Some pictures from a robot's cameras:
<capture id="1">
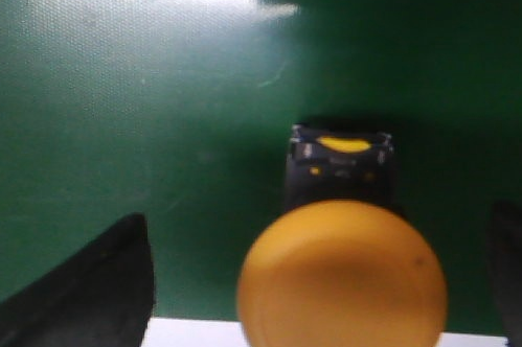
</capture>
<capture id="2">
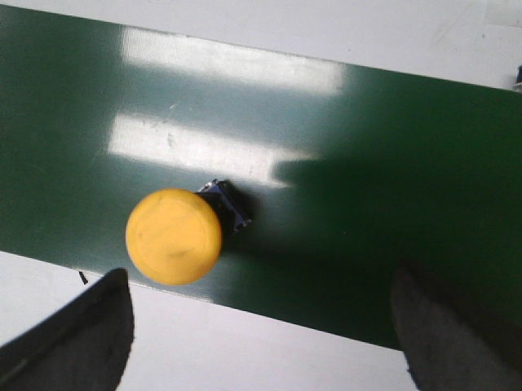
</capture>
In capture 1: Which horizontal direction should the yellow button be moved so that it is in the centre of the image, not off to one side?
left

